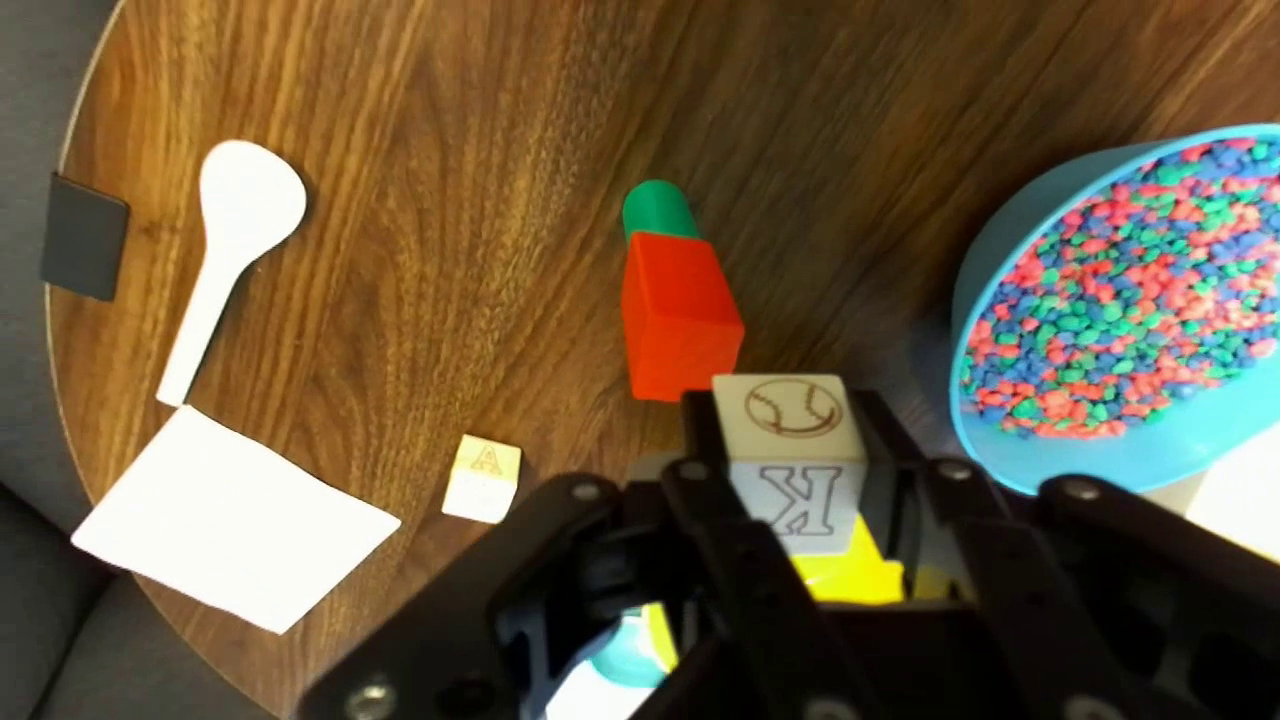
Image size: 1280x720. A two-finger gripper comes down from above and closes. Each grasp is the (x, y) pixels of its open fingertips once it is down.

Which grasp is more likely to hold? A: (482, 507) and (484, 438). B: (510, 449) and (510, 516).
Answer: A

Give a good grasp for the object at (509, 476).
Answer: [[434, 467], [531, 472]]

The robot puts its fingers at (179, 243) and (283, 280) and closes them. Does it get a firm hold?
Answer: Yes

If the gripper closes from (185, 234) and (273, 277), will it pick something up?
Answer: Yes

